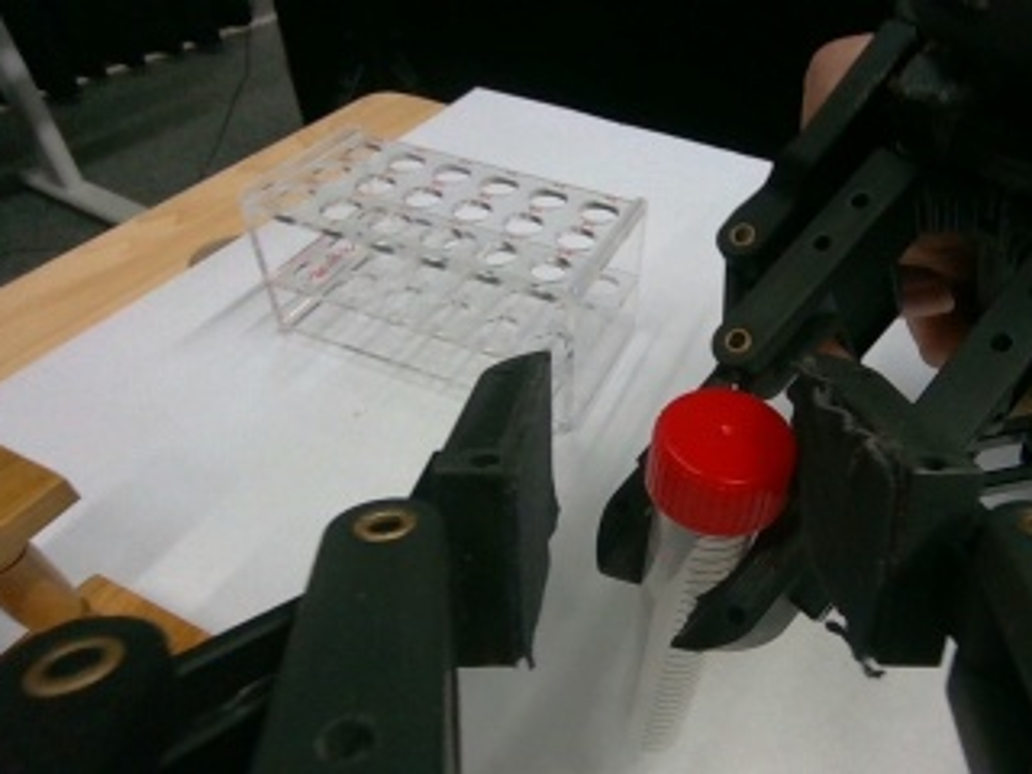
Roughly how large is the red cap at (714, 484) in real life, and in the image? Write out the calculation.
True span ~ 2.2 cm
Opposite edges: (702, 534), (737, 393)
Span in pixels = sqrt((737 - 702)**2 + (534 - 393)**2) = 145 px
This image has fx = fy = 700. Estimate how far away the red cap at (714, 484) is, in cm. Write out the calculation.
Depth = focal length * true span / span in pixels = 700 * 2.2 / 145 = 10.6 cm
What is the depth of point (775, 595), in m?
0.114
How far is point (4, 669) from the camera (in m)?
0.054
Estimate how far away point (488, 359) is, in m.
0.327
